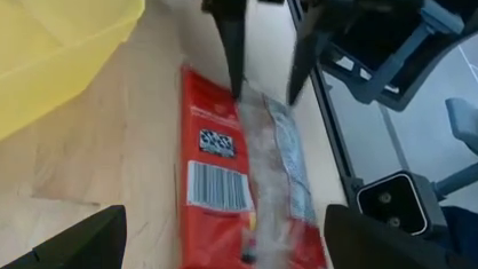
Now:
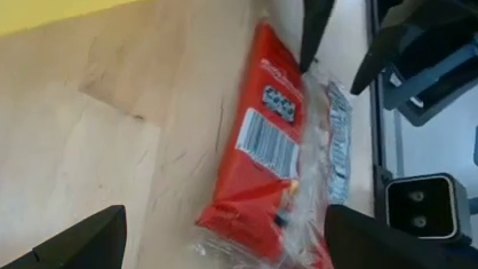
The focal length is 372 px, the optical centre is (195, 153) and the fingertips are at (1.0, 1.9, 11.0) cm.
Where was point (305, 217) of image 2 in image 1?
[273, 244]
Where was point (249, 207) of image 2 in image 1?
[216, 257]
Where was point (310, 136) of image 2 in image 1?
[257, 161]
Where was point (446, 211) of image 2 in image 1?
[414, 207]
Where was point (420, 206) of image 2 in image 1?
[390, 207]
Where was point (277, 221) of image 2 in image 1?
[245, 259]
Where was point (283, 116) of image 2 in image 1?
[223, 154]
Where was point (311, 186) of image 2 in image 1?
[272, 210]
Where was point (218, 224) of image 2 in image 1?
out of view
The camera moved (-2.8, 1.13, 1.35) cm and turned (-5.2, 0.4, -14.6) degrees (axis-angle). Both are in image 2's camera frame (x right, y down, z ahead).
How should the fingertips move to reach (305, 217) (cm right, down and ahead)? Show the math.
Match in image 1: (273, 244)
Lens distortion: small
With the camera's turn undone = (273, 244) rotated by (5.2, -0.4, 14.6) degrees = (248, 225)
Parallax in x = 248 - 305 = -57 px
Pixels from centre = 248 - 195 = 53 px
Depth = (focal length * move right - pixels from centre * move ahead) / parallax = (372 * (-2.8) - 53 * 1.35) / (-57) = (-1041.6 - 71.55) / (-57) = -1113.15 / (-57) = 19.5 cm
Right of the camera = (x - centre x) * depth / focal length = (305 - 195) * 19.5 / 372 = 5.8 cm
Down from the camera = (y - centre y) * depth / focal length = (217 - 153) * 19.5 / 372 = 3.4 cm
From the fingertips = (right, down, depth) - fingertips = (5.8, 3.4, 19.5) - (1.0, 1.9, 11.0) = (4.8, 1.5, 8.5) cm
Is that point where the fingertips would close? no
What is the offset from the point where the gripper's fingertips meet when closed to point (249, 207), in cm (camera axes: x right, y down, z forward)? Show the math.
Match in image 1: (216, 257)
Lens distortion: small
With the camera's turn undone = (216, 257) rotated by (5.2, -0.4, 14.6) degrees = (191, 223)
Parallax in x = 191 - 249 = -58 px
Pixels from centre = 191 - 195 = -4 px
Depth = (focal length * move right - pixels from centre * move ahead) / parallax = (372 * (-2.8) - (-4) * 1.35) / (-58) = (-1041.6 - (-5.4)) / (-58) = -1036.2 / (-58) = 17.9 cm
Right of the camera = (x - centre x) * depth / focal length = (249 - 195) * 17.9 / 372 = 2.6 cm
Down from the camera = (y - centre y) * depth / focal length = (207 - 153) * 17.9 / 372 = 2.6 cm
From the fingertips = (right, down, depth) - fingertips = (2.6, 2.6, 17.9) - (1.0, 1.9, 11.0) = (1.6, 0.7, 6.9) cm
Is that point where the fingertips would close? no
